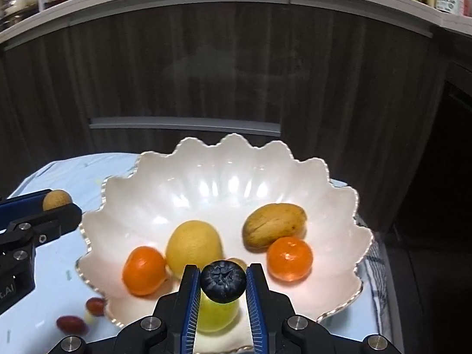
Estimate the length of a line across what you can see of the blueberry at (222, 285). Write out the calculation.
Actual size ~ 2.0 cm
Edges: (222, 260), (222, 303)
Size in pixels = 303 - 260 = 43 px
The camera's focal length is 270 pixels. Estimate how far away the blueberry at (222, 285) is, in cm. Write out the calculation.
Depth = focal length * actual size / size in pixels = 270 * 2.0 / 43 = 12.6 cm
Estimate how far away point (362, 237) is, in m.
0.224
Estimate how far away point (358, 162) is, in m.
0.675
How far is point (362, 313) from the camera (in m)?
0.220
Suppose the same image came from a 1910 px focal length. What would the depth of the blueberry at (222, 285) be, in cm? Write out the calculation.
Depth = focal length * actual size / size in pixels = 1910 * 2.0 / 43 = 88.8 cm
